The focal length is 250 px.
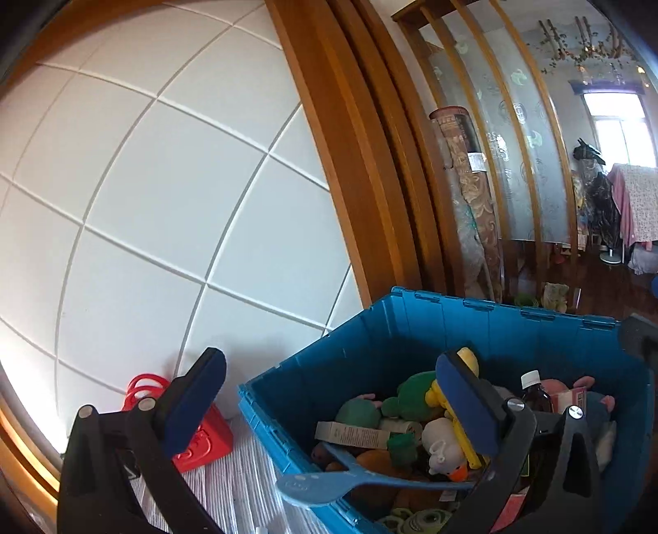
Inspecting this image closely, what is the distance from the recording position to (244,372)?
689mm

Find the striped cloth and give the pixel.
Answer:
(230,493)

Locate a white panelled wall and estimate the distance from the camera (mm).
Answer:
(165,206), 537 mm

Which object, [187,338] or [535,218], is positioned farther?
[535,218]

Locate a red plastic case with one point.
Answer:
(198, 436)

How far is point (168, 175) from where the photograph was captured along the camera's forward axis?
53.0 centimetres

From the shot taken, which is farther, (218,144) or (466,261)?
(466,261)

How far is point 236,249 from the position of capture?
2.132 ft

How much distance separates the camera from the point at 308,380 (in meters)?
0.43

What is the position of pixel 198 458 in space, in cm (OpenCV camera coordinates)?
(-33.0, 46.0, 45.5)

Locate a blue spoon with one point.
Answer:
(329, 485)

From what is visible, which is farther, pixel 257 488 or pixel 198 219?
pixel 198 219

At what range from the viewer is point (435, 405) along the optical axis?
1.134 ft

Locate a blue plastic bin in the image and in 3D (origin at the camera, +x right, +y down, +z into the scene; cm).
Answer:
(411,329), at (18.0, 11.0, 51.2)

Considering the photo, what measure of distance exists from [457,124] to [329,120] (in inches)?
25.38

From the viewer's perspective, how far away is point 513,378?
0.33 m

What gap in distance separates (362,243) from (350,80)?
0.52 m

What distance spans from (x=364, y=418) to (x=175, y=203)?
0.66 metres

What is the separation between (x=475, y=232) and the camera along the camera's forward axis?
93.2 cm

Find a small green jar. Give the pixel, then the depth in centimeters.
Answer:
[401, 446], 27.9 centimeters

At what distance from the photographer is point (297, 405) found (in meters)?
0.42

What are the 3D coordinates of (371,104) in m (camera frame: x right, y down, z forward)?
(0.133, -0.530, 0.635)

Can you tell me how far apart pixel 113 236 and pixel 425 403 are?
79.0 cm
